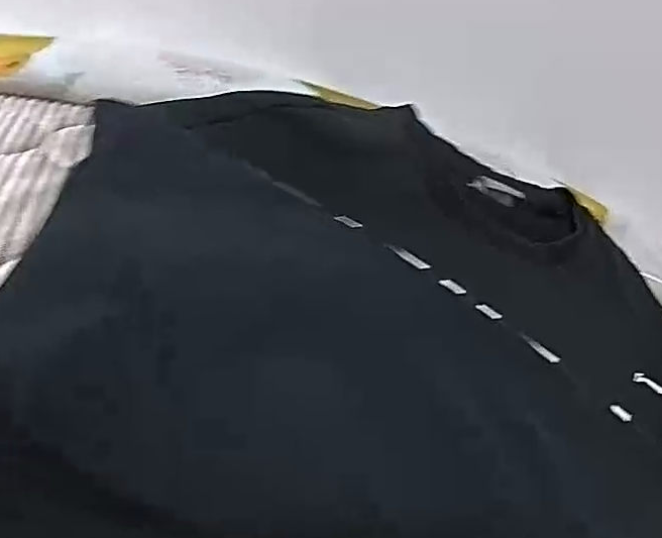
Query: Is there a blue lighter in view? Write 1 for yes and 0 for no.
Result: 0
